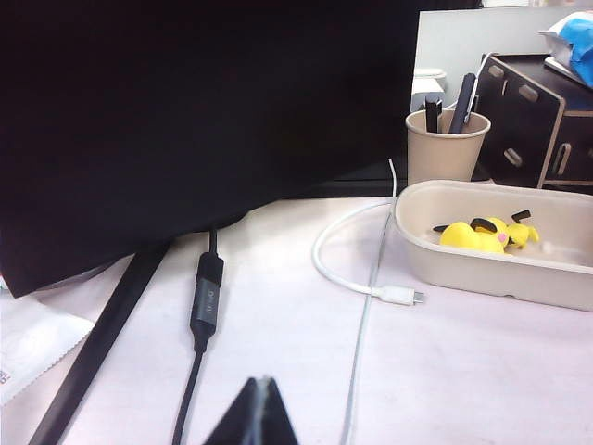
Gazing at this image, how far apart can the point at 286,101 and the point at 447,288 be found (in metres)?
0.196

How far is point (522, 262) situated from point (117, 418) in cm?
27.3

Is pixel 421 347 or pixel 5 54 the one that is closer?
pixel 5 54

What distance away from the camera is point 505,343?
0.935 feet

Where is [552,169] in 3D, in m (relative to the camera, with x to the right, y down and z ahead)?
(0.220, -0.048, 0.375)

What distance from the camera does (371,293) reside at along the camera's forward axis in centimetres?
32.9

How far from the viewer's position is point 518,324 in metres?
0.299

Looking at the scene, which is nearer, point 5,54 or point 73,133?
point 5,54

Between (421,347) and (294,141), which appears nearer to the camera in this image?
(421,347)

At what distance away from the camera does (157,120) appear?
0.933 ft

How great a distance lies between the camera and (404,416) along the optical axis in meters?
0.243

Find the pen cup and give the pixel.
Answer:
[447,145]

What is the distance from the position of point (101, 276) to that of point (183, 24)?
21.5 centimetres

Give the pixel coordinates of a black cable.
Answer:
[206,300]

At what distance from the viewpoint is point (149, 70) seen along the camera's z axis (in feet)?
0.874

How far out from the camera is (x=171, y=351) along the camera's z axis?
0.948 ft

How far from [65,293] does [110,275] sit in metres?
0.035

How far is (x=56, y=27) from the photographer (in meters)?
0.229

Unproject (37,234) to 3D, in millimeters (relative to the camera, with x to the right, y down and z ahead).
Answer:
(-174, 7, 275)
